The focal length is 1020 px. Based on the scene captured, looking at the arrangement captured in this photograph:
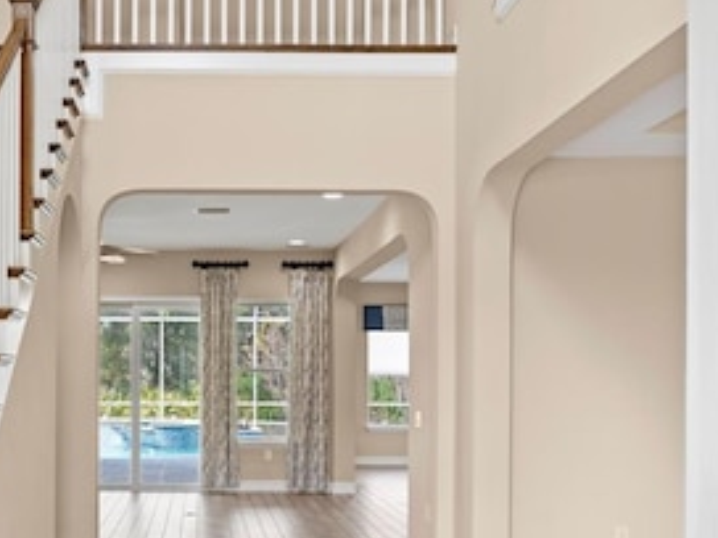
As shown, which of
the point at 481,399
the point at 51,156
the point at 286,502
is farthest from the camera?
the point at 286,502

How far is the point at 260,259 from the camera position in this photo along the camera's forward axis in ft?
41.3

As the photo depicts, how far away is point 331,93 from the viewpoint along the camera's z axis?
630 cm

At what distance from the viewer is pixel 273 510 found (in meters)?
10.4

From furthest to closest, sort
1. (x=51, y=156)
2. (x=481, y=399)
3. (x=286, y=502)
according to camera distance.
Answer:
(x=286, y=502)
(x=481, y=399)
(x=51, y=156)

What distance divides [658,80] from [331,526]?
6.30 meters

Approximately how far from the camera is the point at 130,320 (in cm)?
1251

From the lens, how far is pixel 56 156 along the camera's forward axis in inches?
186

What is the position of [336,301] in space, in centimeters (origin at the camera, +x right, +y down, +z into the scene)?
(-29, 41, 1246)

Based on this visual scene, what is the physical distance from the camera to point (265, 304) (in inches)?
498

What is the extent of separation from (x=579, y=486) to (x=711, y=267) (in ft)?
16.9

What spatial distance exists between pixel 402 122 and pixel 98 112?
1.82m

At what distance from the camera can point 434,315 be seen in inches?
257

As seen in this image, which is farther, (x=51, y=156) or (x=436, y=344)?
(x=436, y=344)

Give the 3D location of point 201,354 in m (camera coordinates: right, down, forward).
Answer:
(-1.90, 1.03, 12.21)

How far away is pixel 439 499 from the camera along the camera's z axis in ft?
20.2

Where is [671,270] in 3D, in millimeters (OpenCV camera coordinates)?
(1755, 30, 6241)

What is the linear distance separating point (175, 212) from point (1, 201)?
6142 mm

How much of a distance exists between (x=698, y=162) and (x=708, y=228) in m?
0.08

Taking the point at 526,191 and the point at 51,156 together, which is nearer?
the point at 51,156

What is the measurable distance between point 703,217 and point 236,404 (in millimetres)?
11289

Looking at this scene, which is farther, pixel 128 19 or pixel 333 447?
pixel 333 447

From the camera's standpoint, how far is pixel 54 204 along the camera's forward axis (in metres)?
4.65
